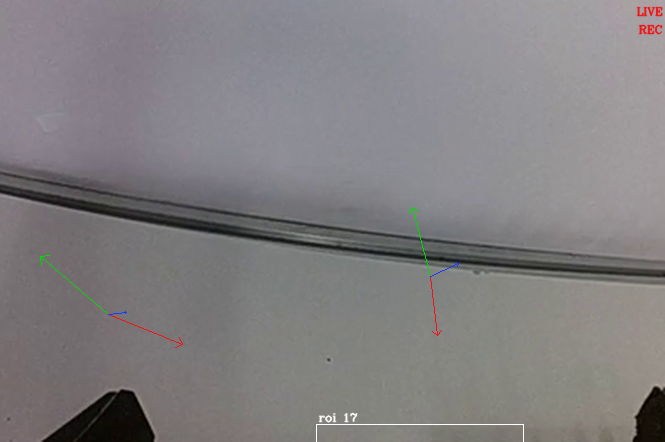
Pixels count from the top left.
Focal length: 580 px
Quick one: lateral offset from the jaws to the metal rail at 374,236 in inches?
Left by 0.6 inches.
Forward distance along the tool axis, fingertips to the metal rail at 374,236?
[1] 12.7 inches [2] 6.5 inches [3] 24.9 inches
1
